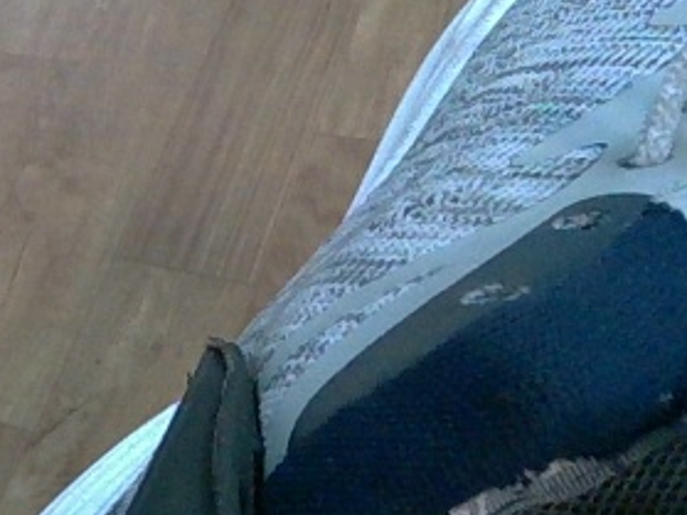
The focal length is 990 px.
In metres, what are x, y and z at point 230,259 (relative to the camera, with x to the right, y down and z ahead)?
(-0.077, 0.001, 0.665)

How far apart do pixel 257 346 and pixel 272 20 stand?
689 mm

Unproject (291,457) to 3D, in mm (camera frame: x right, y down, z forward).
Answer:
(-4, 15, 75)

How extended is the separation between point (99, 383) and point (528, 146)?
1.827 feet

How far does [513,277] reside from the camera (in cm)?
8.0

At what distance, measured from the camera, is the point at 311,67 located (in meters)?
0.733

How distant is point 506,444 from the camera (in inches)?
2.73

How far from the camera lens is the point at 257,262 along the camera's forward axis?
0.660m

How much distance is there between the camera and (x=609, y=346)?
0.232 ft

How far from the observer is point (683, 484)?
102 mm

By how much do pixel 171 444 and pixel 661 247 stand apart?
1.55 inches

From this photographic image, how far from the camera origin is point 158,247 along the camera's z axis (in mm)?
682

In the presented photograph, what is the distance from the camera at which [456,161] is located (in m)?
0.126

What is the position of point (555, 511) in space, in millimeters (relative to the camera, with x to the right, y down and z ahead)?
(21, 25, 107)

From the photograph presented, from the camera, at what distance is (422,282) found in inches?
3.62
